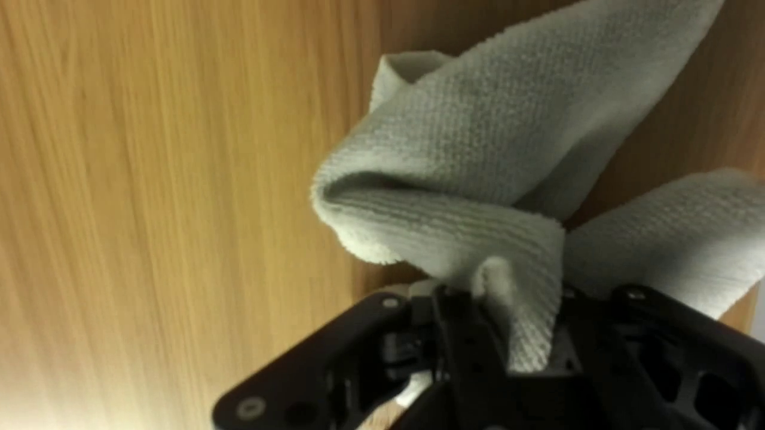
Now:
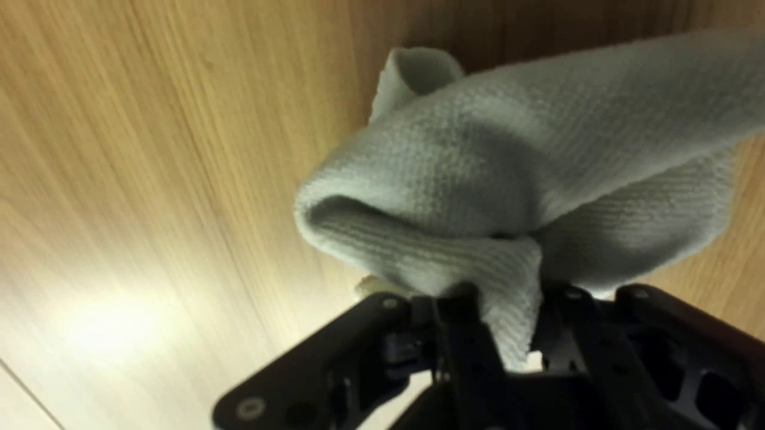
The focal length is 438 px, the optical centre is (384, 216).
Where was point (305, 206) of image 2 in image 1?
moved
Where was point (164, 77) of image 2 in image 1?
[171, 370]
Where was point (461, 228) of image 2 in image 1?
moved
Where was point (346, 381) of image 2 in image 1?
on the gripper
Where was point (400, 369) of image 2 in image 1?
on the gripper
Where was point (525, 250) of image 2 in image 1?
moved
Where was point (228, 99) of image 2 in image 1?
[217, 387]
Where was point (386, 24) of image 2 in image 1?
hidden
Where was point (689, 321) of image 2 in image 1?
on the gripper
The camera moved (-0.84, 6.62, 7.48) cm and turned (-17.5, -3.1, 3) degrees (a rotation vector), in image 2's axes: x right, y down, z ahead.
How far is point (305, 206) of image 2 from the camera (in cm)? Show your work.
Match in image 1: it moved, so can't triangulate
Depth ≈ 14.0 cm
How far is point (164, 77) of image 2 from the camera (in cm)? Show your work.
Match in image 1: (171, 370)
Lens distortion: small
Corrected for the turn = (171, 370) rotated by (17.5, 3.1, -3) degrees = (215, 238)
Parallax in y = 238 - 77 = 161 px
Pixels from centre = 238 - 216 = 22 px
Depth = (focal length · move down - pixels from centre · move ahead) / parallax = (438 · 6.62 - 22 · 7.48) / 161 = (2899.56 - 164.56) / 161 = 2735 / 161 = 17.0 cm
